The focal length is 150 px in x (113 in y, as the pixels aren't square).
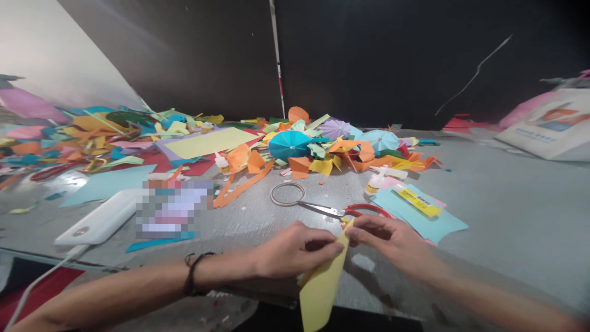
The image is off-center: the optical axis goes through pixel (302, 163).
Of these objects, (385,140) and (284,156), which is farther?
(385,140)

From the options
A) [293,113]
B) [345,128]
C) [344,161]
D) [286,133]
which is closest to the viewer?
[286,133]

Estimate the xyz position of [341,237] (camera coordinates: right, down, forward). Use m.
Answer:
(0.059, 0.147, 0.224)

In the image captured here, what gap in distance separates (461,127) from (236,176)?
3.760 ft

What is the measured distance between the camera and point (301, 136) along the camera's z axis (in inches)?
18.46

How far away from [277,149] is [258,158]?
69mm

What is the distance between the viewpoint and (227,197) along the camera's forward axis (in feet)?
1.213

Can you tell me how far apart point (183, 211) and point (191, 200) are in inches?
1.22

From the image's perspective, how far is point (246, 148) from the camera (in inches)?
16.79

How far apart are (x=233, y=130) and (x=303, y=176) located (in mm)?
522

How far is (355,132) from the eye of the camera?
2.025 ft

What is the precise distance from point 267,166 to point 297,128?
21.3 centimetres

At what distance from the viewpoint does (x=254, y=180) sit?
0.424m

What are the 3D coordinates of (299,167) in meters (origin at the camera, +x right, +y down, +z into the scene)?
(-0.008, 0.013, 0.447)

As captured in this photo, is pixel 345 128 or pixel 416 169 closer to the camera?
pixel 416 169

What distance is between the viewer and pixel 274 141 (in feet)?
1.483

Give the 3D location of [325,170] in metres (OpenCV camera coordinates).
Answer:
(0.068, 0.027, 0.441)

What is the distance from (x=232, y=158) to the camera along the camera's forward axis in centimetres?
40.7

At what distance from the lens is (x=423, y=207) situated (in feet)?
1.074

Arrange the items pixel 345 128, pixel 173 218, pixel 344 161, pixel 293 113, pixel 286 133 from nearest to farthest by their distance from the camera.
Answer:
pixel 173 218
pixel 286 133
pixel 344 161
pixel 345 128
pixel 293 113

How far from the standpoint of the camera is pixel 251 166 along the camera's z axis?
1.412 ft

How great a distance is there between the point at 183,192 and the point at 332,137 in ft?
1.620

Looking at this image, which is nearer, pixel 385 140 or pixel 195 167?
pixel 195 167
